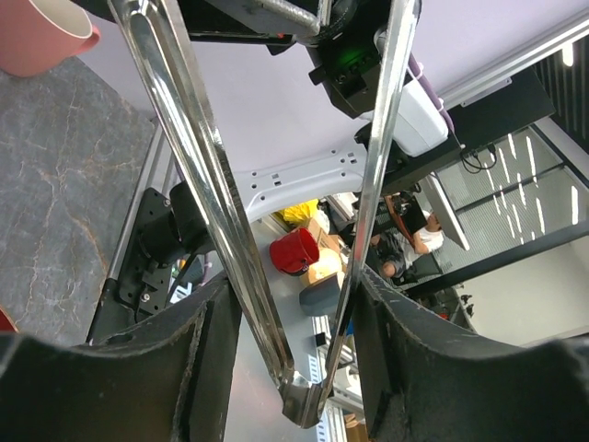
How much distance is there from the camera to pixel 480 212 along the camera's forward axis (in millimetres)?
3997

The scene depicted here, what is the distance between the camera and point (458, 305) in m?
3.89

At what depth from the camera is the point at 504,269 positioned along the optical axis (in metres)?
3.80

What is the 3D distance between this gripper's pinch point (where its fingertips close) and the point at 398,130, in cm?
29.7

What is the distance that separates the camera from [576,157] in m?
3.72

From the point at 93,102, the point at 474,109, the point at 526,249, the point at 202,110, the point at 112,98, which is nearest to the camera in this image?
the point at 202,110

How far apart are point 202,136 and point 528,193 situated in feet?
14.87

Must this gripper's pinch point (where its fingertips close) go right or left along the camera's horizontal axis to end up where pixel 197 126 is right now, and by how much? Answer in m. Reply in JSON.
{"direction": "left", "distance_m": 0.020}

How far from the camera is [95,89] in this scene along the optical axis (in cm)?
55.9

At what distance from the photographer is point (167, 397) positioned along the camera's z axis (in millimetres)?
62

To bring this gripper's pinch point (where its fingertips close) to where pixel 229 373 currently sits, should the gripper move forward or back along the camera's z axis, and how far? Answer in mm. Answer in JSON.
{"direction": "back", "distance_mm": 33}

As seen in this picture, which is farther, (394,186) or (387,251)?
(387,251)

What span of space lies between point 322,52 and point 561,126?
4634 millimetres

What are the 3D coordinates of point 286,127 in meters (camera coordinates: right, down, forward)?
(-0.028, -0.198, 0.757)

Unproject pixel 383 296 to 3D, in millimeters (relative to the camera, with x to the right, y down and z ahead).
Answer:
(24, 21, 102)

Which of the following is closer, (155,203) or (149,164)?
(155,203)

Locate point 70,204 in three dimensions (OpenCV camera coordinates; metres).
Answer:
(-0.277, -0.021, 0.431)

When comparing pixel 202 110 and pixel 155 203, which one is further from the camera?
pixel 155 203

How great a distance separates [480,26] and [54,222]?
73.3cm

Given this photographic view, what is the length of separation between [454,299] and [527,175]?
5.185ft

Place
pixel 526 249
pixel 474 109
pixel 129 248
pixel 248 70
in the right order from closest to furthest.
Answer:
pixel 129 248 → pixel 248 70 → pixel 474 109 → pixel 526 249

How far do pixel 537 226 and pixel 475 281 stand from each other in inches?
33.16

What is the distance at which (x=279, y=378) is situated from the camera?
0.12 m

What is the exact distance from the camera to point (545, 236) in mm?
3659

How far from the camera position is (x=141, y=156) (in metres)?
0.59

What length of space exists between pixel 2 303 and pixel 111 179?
226mm

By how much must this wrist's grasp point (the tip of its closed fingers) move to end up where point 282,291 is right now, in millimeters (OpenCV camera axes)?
(-35, 130, 631)
